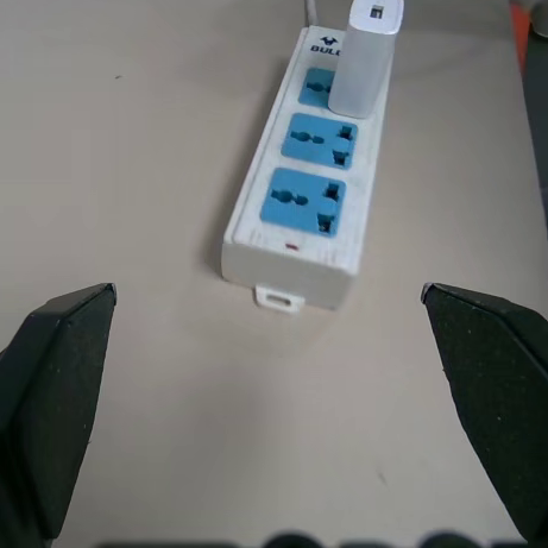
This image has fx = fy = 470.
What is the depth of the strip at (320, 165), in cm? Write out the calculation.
True size ≈ 5.2 cm
Edge pixels: (256, 148), (373, 180)
Size in pixels = sqrt((373 - 256)^2 + (180 - 148)^2) = 121 px
Distance = focal length * true size / size in pixels = 470 * 5.2 / 121 = 20.2 cm
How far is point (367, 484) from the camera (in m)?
0.156
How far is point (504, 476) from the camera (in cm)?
7.4
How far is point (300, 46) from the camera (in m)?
0.253
